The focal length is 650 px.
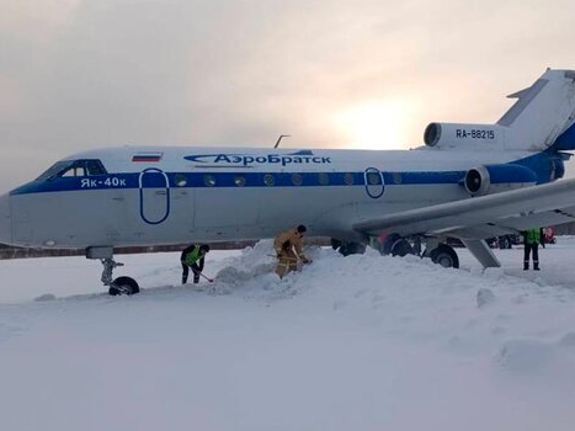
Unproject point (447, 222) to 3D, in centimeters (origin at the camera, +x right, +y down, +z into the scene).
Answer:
(345, 15, 1375)

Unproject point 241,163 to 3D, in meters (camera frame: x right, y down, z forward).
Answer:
(-0.94, -1.09, 13.62)

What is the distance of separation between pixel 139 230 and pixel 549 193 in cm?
774

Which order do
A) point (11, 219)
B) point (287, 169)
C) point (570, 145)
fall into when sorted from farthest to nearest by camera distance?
point (570, 145), point (287, 169), point (11, 219)

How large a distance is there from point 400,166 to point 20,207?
833 cm

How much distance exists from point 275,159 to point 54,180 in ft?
14.7

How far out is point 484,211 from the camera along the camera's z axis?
12911 mm

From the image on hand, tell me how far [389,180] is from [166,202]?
212 inches

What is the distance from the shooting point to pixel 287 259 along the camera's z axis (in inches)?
483

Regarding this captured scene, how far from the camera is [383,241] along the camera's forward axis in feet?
47.3

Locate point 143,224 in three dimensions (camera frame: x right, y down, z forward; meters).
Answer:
(-2.71, 0.17, 12.49)

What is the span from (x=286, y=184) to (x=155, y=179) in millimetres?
2808

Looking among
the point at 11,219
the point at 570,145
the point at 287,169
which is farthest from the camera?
the point at 570,145

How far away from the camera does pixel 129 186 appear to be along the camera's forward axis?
12388 mm

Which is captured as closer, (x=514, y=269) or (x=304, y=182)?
(x=304, y=182)

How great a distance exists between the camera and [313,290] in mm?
9938

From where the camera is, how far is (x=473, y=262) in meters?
20.6

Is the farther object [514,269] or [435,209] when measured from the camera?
[514,269]

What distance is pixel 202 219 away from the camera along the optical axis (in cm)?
1305

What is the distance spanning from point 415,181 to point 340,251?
2522mm

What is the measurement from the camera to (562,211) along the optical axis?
45.4 ft

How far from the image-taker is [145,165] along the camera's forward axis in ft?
41.7
